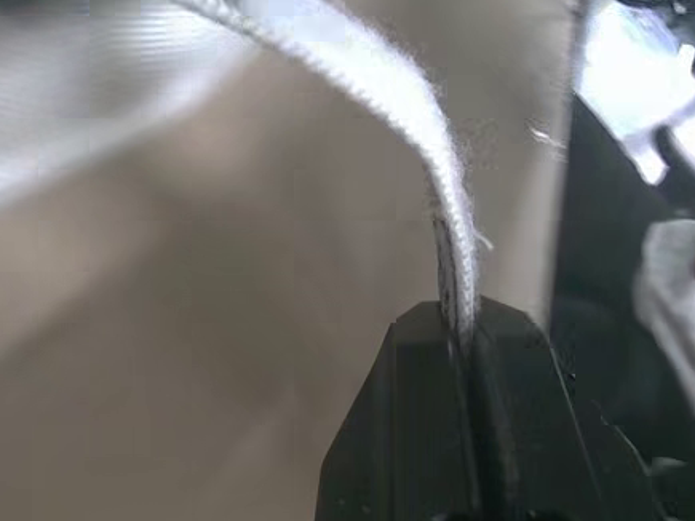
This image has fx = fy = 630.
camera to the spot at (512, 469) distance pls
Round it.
0.06 m
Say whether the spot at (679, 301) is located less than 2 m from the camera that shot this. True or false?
True
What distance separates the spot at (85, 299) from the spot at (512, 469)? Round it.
0.08 m
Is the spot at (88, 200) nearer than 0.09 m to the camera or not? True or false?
False
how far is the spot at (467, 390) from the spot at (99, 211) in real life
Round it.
0.08 m
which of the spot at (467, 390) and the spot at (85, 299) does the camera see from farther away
The spot at (85, 299)
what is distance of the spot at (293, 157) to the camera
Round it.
0.16 m
